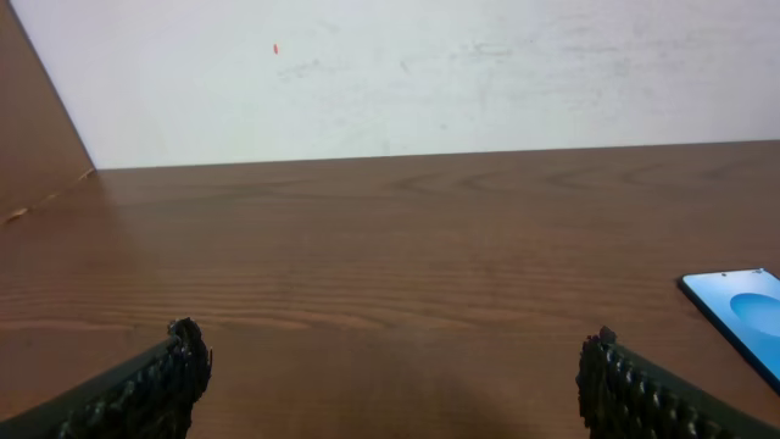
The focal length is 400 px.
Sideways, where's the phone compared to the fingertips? right 27 cm
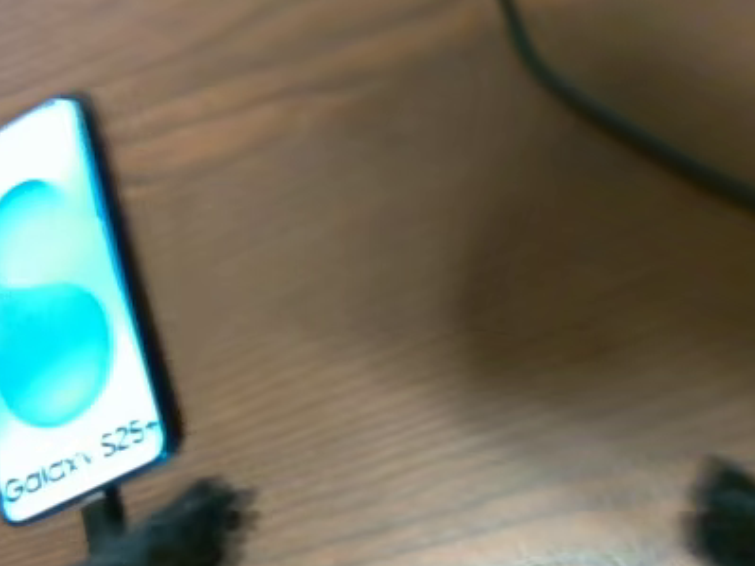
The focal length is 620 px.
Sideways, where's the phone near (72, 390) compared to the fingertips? left 14 cm
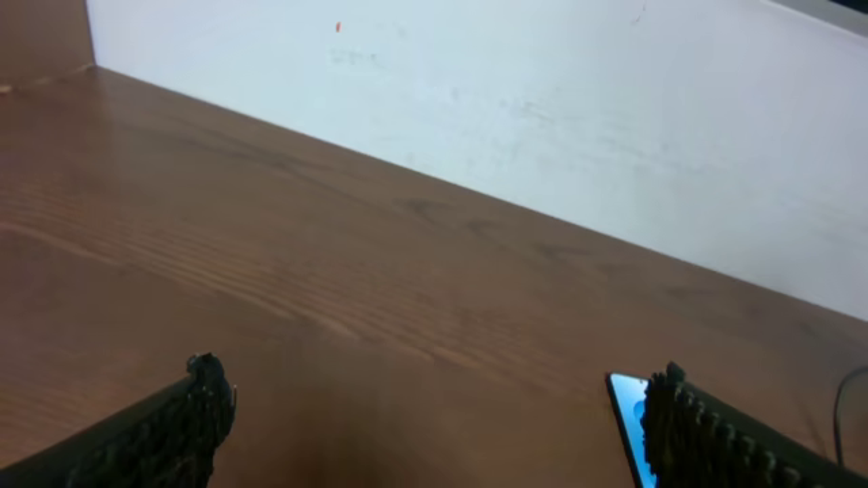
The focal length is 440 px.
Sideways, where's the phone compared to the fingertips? right 20 cm
